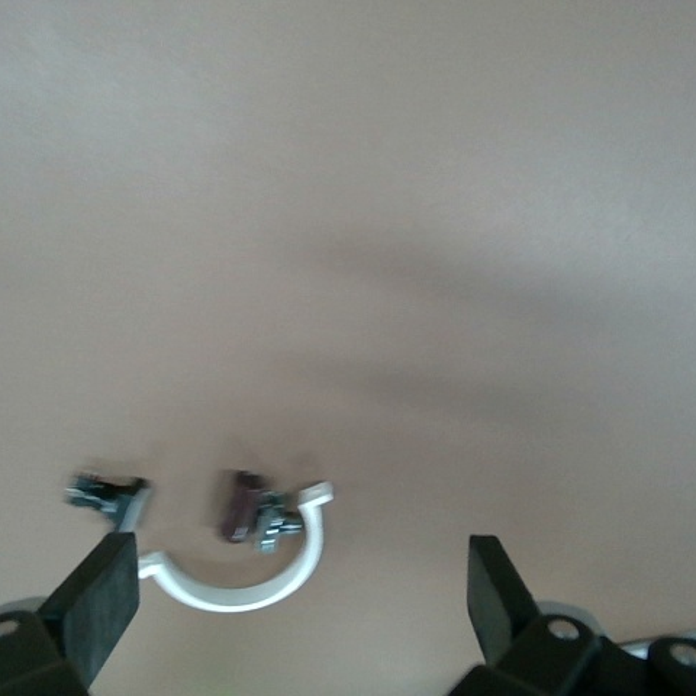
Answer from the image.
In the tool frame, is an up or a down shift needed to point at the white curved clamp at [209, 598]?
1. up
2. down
2.
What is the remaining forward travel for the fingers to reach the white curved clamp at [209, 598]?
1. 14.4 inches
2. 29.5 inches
1.
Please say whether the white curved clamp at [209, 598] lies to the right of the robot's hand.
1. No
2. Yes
1.
